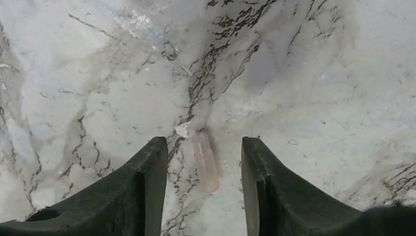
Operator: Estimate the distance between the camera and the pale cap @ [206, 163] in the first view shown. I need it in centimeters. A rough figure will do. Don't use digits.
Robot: nineteen centimetres
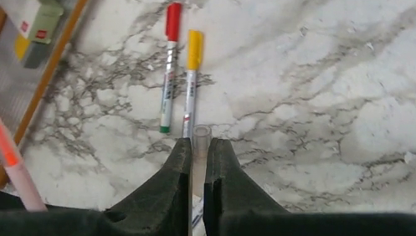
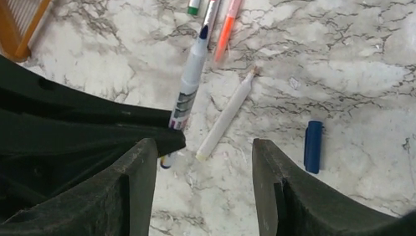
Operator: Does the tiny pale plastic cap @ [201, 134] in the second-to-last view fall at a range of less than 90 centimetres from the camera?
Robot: yes
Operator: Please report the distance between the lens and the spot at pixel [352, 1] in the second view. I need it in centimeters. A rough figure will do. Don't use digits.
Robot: twenty-nine centimetres
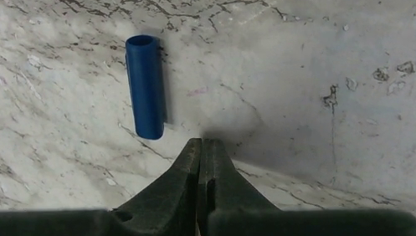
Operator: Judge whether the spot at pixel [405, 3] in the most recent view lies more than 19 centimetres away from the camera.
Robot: no
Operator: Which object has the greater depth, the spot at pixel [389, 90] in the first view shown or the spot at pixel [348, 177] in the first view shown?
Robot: the spot at pixel [348, 177] in the first view shown
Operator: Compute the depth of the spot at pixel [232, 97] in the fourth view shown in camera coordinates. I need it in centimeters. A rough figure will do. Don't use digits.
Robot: thirteen centimetres
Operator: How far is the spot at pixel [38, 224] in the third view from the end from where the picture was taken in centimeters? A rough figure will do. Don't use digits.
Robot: three centimetres
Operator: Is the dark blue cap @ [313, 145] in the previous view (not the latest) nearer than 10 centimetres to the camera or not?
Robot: no
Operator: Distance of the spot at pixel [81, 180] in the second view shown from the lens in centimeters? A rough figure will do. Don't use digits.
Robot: fifty centimetres
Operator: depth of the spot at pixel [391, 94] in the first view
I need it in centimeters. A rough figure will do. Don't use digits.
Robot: sixteen centimetres
